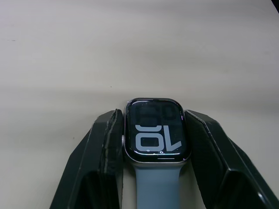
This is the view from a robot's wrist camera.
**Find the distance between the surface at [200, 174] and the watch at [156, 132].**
2.8 centimetres.

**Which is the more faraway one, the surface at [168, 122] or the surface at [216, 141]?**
The surface at [168, 122].

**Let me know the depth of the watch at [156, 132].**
8.7 centimetres.

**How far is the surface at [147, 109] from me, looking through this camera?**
9.3 centimetres.

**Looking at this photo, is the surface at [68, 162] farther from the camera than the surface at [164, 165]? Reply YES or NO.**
NO.

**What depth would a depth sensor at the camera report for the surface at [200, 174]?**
7.5 centimetres.

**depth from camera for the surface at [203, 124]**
7.5 centimetres.

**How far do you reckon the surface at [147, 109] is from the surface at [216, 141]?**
4.0 centimetres.

